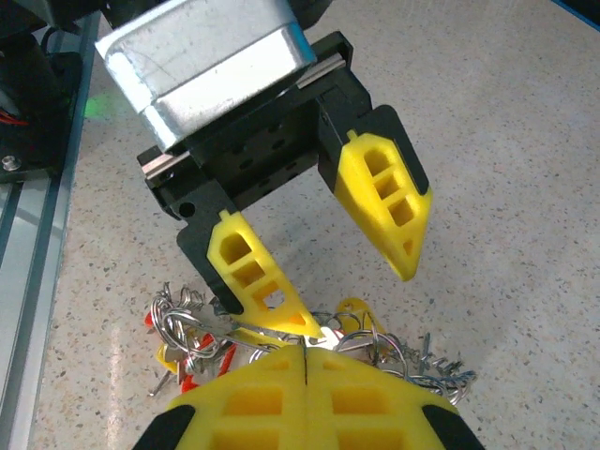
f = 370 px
Relative to the camera, the spot at pixel (132, 330) sits at a depth of 9.4 in.
The estimated depth of the spot at pixel (98, 142) from the camera is 13.6 in.
From where the picture was taken, the spot at pixel (518, 297) is about 10.4 in away.
Comparing the spot at pixel (556, 427) and the spot at pixel (509, 169), the more distant object is the spot at pixel (509, 169).
